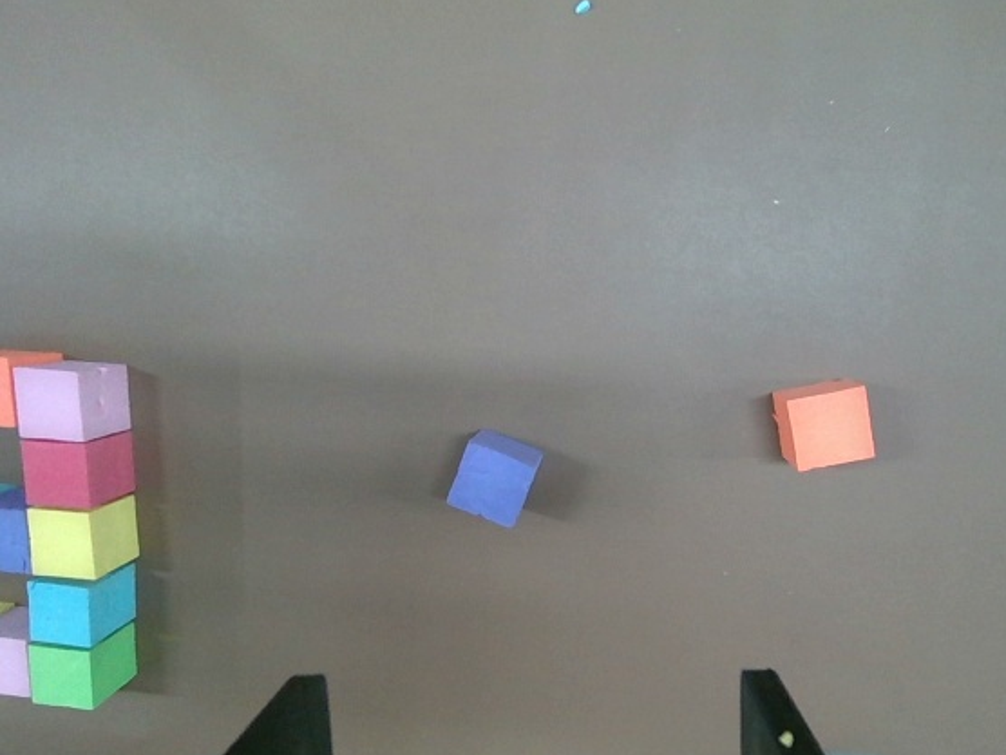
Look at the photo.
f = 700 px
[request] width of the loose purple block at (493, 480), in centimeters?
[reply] 6.3 centimeters
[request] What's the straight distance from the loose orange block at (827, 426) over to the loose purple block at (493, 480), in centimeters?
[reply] 27.4 centimeters
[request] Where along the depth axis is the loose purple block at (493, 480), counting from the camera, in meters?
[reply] 0.583 meters
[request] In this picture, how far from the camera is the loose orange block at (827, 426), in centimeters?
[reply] 55.2 centimeters
